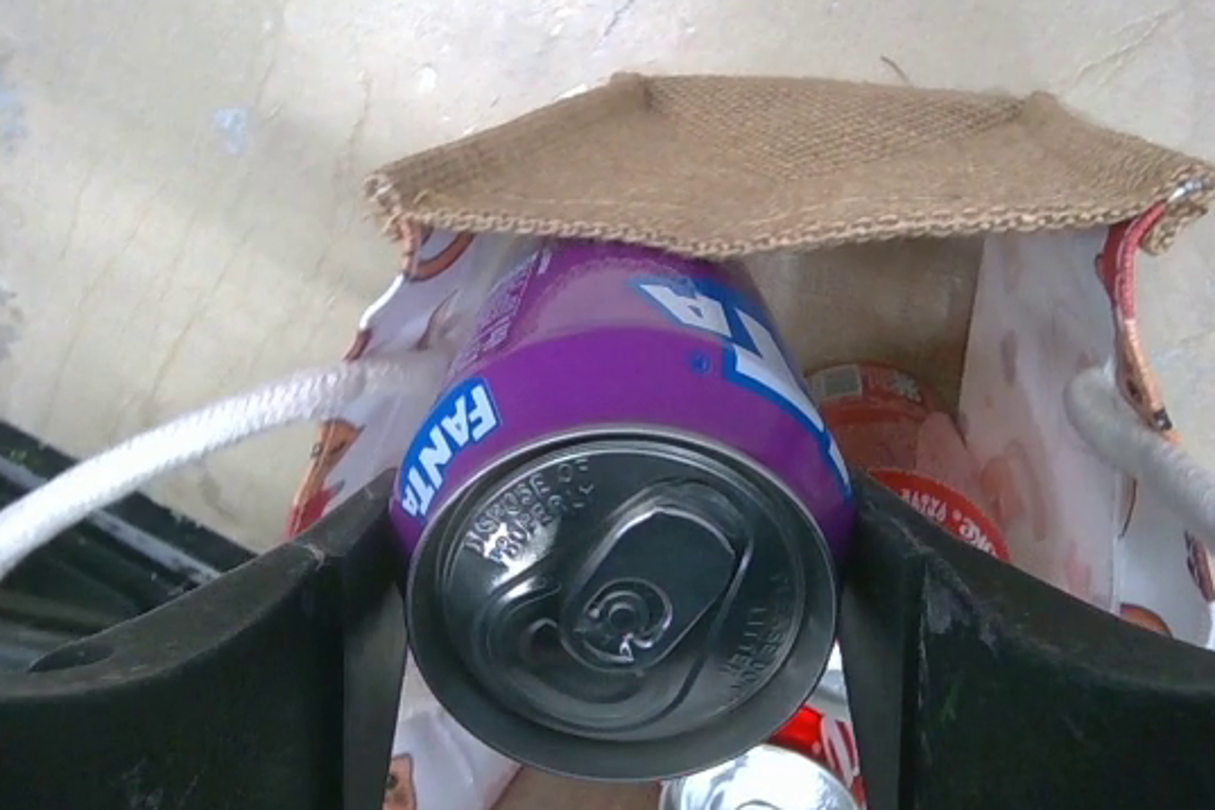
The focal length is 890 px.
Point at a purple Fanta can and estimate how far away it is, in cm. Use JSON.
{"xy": [625, 496], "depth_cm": 10.7}
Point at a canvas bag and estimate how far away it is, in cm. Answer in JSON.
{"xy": [1021, 225], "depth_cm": 13.1}
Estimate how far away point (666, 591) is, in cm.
11.1
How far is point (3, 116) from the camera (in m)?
0.36
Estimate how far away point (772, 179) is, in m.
0.20
